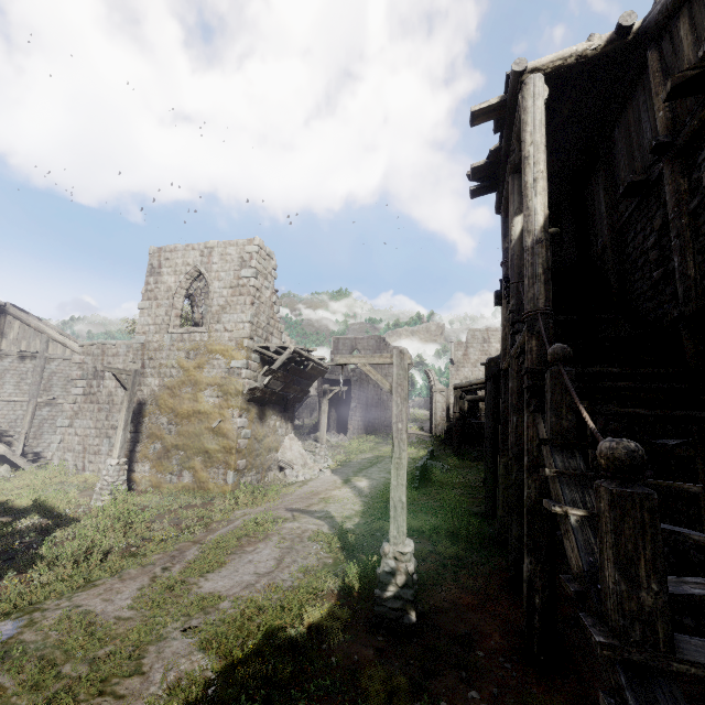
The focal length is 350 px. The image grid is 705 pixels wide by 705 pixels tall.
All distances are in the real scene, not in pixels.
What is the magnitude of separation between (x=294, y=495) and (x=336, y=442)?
16260 mm

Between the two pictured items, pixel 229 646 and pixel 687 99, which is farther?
pixel 687 99

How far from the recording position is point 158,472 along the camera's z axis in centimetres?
1503

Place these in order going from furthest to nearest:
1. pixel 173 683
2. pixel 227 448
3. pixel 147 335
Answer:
pixel 147 335 → pixel 227 448 → pixel 173 683

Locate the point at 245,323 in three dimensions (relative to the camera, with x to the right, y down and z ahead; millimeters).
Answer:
(-4749, -1291, 15586)

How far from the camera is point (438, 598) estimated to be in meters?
6.93

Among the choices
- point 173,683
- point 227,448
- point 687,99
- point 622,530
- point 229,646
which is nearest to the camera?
point 622,530

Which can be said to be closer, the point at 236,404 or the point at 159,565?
the point at 159,565

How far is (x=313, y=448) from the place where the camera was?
27.1 metres

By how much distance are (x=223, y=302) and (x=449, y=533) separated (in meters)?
13.0

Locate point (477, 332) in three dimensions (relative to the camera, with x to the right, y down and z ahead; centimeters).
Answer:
(1294, -211, 3647)

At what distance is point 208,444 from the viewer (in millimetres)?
14742

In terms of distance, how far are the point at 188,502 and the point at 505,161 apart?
1518cm

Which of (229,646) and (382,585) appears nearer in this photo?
(229,646)

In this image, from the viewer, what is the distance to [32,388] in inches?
876

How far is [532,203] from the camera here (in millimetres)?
6484

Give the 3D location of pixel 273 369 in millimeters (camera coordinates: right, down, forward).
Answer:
(-3418, 741, 15297)

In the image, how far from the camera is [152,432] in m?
15.5

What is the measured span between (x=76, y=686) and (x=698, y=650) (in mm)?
6352

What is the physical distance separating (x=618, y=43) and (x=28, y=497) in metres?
22.7

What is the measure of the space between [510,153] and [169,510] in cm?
1496

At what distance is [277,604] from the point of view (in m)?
6.36

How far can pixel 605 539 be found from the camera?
2561 mm
